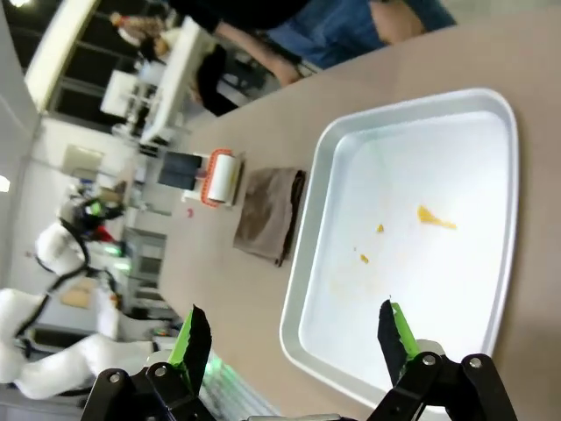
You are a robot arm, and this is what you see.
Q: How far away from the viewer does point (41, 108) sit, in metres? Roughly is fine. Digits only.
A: 4.1
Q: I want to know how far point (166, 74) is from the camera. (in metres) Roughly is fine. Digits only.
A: 2.0
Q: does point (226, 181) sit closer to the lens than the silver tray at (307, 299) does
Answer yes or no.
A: No.
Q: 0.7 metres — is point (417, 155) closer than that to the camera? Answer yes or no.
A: Yes.
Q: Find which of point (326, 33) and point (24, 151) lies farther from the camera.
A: point (24, 151)
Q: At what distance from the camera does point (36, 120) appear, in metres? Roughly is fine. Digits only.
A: 4.2
